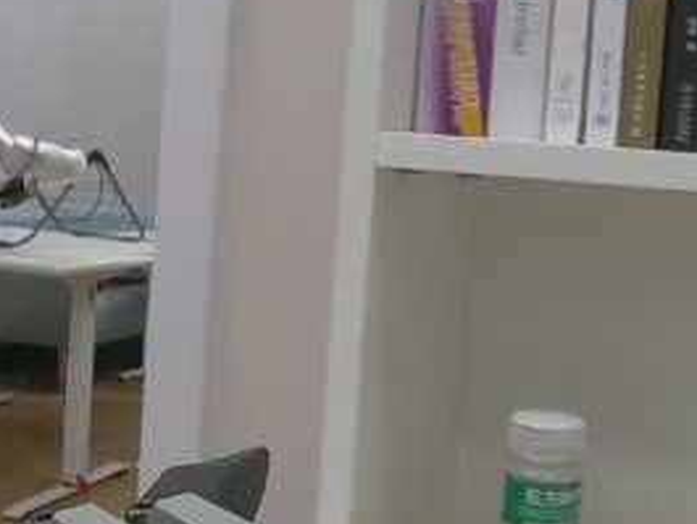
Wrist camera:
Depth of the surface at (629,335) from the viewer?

72.1 cm.

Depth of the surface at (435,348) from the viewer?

67.9 cm.

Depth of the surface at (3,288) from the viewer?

436.8 cm.

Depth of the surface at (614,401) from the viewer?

72.7 cm.

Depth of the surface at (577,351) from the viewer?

73.4 cm.

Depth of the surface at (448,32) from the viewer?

57.2 cm.

